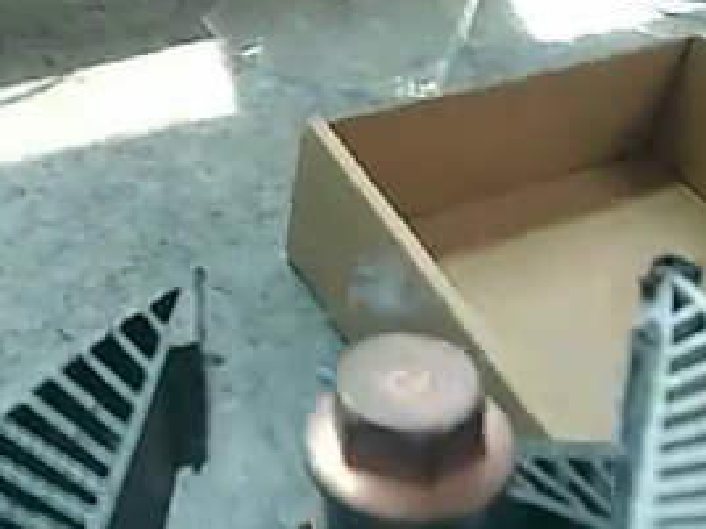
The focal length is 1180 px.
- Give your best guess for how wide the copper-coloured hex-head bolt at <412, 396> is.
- 15 mm
